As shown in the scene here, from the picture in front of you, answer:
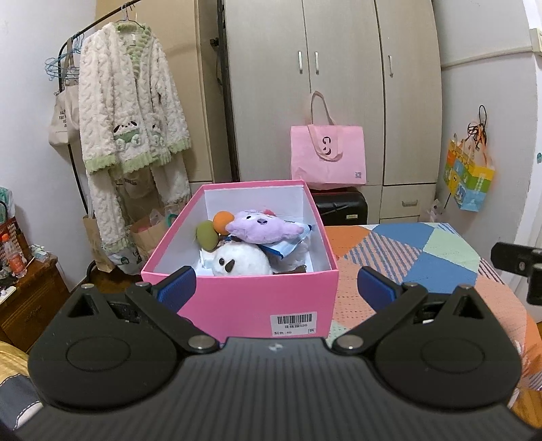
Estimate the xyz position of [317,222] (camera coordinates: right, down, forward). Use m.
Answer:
(0.061, 0.019, 0.350)

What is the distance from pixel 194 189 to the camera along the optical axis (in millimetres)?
1342

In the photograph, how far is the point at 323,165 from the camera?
3.329ft

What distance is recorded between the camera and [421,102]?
39.51 inches

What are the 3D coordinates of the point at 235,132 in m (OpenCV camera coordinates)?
(-0.175, -0.347, 1.105)

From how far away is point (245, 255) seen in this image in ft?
1.115

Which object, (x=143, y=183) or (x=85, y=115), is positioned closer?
(x=85, y=115)

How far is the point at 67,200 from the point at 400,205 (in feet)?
6.074

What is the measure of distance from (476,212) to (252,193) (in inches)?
38.12

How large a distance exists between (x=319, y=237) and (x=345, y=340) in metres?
0.272

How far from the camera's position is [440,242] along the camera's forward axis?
1.430 feet

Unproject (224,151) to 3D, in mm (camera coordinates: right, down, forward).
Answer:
(-277, -322, 1377)

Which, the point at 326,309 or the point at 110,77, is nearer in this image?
the point at 326,309

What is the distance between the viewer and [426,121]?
3.409 feet

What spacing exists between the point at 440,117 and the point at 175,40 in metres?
1.405

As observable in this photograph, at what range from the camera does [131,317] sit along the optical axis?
0.079m

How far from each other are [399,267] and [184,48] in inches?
50.86

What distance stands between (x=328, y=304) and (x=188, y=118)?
1.196m

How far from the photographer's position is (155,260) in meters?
0.268

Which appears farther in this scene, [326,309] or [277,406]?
[326,309]

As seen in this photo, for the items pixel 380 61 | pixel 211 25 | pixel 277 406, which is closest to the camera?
pixel 277 406

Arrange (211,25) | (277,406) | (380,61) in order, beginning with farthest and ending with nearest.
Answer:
(211,25), (380,61), (277,406)

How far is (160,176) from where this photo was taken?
1173 mm
